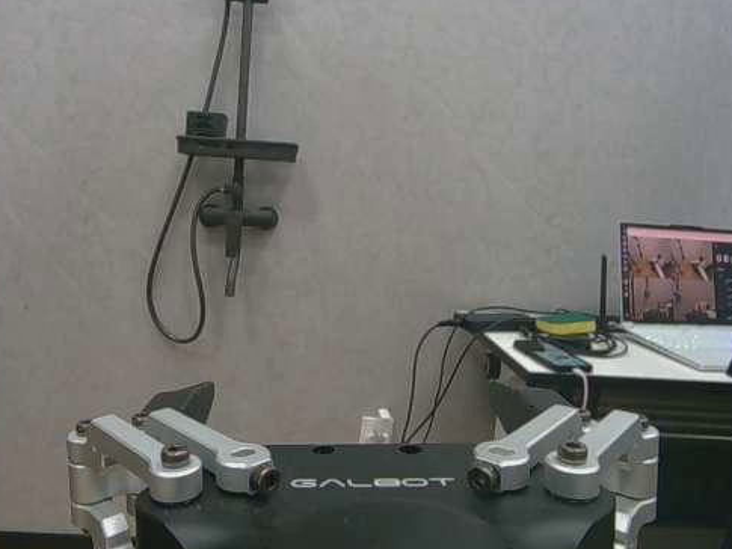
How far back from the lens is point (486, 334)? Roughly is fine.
1.2 metres
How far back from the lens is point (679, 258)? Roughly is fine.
1.4 metres
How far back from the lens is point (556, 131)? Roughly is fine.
1.5 metres
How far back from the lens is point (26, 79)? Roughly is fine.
1.2 metres
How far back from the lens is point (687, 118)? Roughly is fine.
1.5 metres
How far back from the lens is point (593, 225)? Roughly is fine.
1.5 metres
